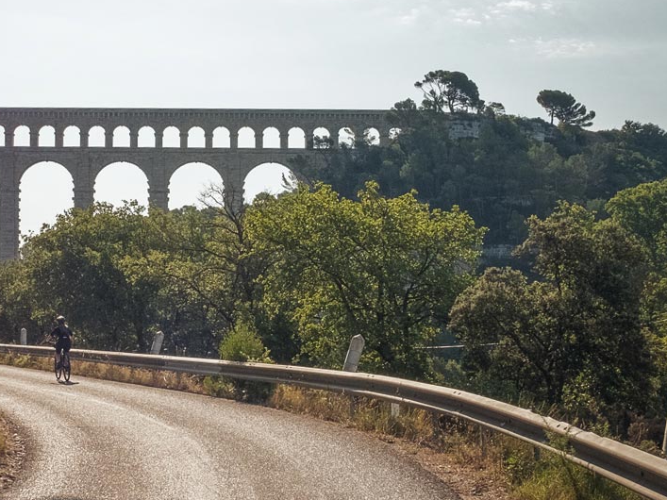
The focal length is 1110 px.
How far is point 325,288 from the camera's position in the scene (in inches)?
1601

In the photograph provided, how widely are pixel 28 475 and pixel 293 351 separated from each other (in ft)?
110

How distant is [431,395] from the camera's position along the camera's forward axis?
13177 mm

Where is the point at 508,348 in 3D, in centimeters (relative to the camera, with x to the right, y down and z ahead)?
(492, 281, 3276)

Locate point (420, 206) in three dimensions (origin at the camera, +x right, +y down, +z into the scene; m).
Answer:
(3.28, -1.71, 44.07)

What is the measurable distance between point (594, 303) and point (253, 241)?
14.3 meters

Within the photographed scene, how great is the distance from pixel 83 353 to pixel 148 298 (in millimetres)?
33647

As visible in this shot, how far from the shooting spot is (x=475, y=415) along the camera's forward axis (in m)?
11.8

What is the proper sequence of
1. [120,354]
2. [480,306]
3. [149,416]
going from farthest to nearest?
[480,306] > [120,354] > [149,416]

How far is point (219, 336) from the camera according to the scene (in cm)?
5958

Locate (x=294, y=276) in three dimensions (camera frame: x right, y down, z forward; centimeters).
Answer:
(-147, 99, 4118)

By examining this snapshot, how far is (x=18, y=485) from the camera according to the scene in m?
10.4

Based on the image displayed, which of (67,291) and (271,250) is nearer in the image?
(271,250)

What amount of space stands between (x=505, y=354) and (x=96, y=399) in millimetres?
16410

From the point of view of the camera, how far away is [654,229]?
80.2m

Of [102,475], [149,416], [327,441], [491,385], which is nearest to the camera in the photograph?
[102,475]

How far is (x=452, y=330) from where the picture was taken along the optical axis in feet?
112

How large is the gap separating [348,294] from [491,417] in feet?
95.5

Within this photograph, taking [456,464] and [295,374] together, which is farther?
[295,374]

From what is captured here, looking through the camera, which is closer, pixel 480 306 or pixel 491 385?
pixel 480 306

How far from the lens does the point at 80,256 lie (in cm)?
6137

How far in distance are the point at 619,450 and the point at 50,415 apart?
10.1 metres

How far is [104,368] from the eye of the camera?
25.9 meters
